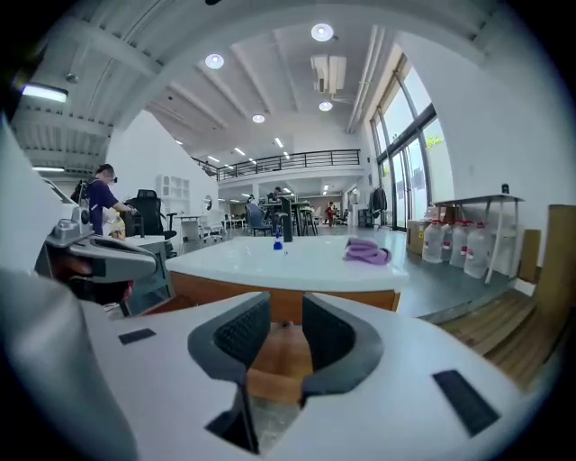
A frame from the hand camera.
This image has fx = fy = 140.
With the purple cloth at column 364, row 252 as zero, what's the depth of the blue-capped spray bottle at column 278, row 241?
Depth difference is 0.16 m.
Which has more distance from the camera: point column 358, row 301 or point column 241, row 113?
It's point column 241, row 113.
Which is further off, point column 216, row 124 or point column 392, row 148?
point column 216, row 124
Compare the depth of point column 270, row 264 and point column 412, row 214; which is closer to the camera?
Looks like point column 270, row 264.
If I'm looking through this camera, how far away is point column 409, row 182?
2.76 m.
